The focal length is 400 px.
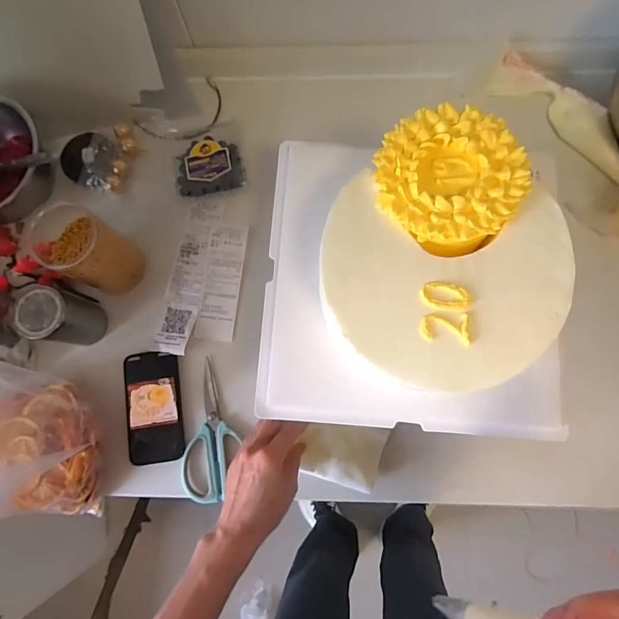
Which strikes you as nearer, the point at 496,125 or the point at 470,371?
the point at 470,371

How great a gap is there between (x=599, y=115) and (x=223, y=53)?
59.2 centimetres

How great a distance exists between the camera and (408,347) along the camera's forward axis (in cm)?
32.7

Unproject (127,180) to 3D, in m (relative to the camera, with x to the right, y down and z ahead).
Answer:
(-0.278, -0.197, 0.612)

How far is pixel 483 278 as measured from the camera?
1.104 feet

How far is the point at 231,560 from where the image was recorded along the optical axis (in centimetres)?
39.0

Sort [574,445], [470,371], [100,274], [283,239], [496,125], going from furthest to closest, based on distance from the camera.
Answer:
[574,445], [100,274], [283,239], [496,125], [470,371]

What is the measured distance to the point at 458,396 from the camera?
411 mm

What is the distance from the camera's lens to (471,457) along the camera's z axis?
678mm

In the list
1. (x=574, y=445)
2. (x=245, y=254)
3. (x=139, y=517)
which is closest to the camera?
(x=245, y=254)

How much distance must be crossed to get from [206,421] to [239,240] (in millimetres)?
260

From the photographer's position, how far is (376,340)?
331 millimetres

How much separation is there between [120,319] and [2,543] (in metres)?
0.530

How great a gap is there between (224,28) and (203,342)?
0.489m

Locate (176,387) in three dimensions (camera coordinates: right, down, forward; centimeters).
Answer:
(-18.5, 10.8, 55.7)

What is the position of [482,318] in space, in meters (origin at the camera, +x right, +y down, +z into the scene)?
(0.141, 0.008, 0.327)

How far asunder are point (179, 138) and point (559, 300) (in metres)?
0.566

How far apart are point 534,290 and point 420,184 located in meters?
0.131

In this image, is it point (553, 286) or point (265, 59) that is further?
point (265, 59)

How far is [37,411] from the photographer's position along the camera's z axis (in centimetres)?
51.9

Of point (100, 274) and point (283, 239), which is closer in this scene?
point (283, 239)

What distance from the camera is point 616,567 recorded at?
3.830 feet

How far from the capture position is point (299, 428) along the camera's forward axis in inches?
20.02
